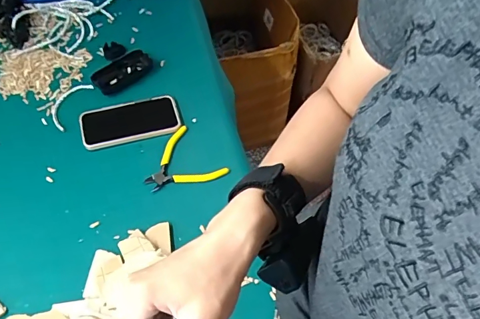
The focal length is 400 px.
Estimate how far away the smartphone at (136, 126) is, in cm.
67.1
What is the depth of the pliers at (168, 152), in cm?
62.6
